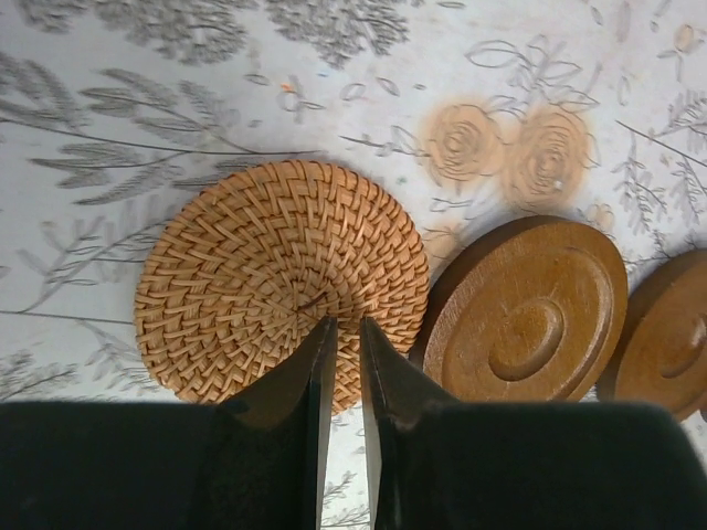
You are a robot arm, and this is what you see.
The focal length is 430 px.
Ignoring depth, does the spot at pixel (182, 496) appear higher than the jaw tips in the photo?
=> no
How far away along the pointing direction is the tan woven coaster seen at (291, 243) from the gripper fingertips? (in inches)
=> 0.4 in
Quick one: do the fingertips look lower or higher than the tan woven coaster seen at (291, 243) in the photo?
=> lower
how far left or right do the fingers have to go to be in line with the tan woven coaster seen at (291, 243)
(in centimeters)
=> 1.6 cm to the left
